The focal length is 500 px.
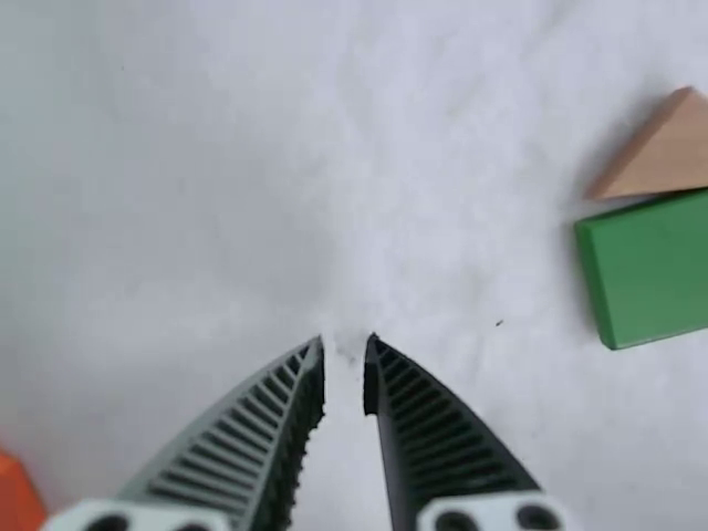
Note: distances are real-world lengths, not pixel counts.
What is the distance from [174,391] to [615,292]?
12.3 cm

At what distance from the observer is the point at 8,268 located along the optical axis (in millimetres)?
143

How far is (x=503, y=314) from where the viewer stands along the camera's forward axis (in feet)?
0.45

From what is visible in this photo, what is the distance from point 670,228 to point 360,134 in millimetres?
79

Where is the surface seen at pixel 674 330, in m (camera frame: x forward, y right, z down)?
(0.124, 0.079, 0.016)

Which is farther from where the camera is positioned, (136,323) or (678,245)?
(136,323)

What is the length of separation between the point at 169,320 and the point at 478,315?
0.09 meters

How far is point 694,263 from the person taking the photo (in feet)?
0.40

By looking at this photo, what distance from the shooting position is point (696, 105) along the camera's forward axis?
0.12m

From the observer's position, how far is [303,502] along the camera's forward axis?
152 mm

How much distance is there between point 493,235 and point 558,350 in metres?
0.04

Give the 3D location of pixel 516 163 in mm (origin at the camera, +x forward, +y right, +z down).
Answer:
(128, 41, -26)

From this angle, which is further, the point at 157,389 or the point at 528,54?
the point at 157,389

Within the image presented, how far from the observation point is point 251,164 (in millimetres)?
132

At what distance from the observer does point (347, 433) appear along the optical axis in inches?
5.77

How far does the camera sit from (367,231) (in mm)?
134

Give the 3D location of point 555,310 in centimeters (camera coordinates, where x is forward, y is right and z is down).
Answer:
(13.5, 5.4, 1.2)

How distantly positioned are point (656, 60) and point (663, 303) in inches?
2.32

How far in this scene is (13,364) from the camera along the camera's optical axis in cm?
14.9

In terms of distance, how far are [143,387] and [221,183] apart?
6.5cm
